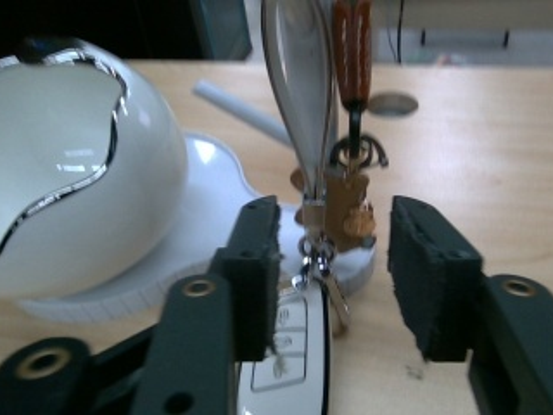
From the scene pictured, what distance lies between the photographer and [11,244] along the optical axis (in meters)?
0.150

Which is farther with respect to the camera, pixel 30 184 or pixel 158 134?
pixel 30 184

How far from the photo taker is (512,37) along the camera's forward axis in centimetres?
195.0

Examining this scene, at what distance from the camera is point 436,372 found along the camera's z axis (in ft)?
0.541

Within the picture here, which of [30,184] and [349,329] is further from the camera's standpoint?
[30,184]

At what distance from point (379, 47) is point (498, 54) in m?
0.724

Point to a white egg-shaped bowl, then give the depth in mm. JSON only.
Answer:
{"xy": [45, 165], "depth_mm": 243}

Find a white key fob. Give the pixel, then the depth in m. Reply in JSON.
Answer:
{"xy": [292, 346], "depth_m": 0.158}

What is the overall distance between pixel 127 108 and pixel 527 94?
1.102 feet

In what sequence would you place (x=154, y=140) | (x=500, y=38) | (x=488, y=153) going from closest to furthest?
(x=154, y=140) → (x=488, y=153) → (x=500, y=38)

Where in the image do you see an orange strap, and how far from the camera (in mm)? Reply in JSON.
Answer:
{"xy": [351, 52], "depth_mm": 125}

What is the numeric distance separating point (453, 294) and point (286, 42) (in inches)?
3.82

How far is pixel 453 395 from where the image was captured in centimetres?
15.7

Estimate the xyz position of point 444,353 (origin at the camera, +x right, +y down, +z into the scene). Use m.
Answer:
(0.036, 0.031, 0.077)

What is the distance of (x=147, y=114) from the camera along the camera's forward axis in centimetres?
18.0

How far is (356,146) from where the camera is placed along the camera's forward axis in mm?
147

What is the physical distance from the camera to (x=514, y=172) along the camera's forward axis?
0.252 meters

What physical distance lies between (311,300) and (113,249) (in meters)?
0.091

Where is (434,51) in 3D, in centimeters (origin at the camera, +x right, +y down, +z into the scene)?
(84.1, -83.2, 192.9)

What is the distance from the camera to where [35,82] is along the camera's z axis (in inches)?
8.59

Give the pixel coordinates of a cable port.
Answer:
[393,104]
